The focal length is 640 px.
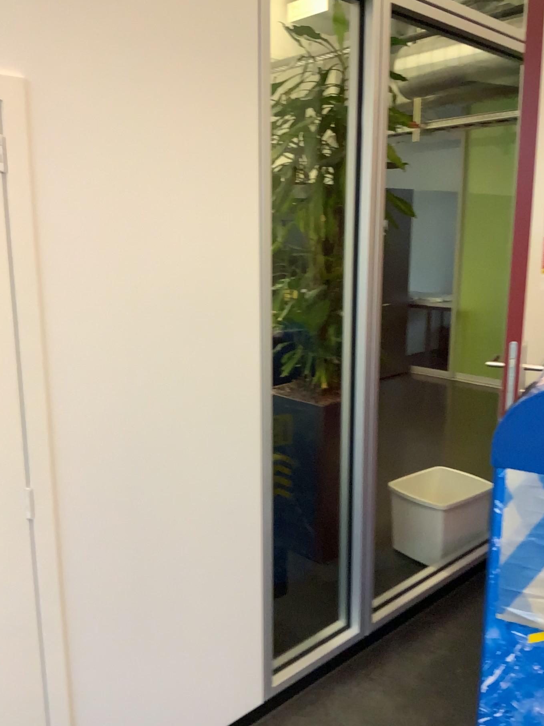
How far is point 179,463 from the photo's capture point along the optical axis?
158 cm

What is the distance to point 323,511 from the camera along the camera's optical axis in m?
2.73

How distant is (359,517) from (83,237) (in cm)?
132

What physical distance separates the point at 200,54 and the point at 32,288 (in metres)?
0.66

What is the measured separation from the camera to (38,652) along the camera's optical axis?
138 cm

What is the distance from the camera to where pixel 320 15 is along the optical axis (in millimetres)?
2423

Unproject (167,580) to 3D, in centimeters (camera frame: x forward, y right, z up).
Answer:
(161, -26, -54)

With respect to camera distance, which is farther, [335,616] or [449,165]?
[449,165]

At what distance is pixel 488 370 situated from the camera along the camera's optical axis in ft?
9.38

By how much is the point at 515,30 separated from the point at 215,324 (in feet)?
5.07

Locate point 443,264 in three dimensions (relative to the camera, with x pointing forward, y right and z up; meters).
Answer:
(2.69, 0.72, 0.41)

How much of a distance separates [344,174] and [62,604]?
1.44 metres

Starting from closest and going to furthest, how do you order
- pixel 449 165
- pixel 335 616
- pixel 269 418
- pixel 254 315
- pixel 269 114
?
pixel 254 315 → pixel 269 114 → pixel 269 418 → pixel 335 616 → pixel 449 165

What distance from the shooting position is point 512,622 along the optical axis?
1.71 m

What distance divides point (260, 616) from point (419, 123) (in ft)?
6.53

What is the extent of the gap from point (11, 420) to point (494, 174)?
2213 millimetres

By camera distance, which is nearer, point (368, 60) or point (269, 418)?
point (368, 60)

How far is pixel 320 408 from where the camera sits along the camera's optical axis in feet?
8.94

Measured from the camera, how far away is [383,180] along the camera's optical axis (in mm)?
2504

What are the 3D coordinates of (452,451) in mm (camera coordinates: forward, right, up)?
(2869, 806, -393)

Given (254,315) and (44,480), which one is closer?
(44,480)

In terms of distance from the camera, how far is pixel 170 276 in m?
1.48

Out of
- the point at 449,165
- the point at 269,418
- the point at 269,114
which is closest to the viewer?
the point at 269,114
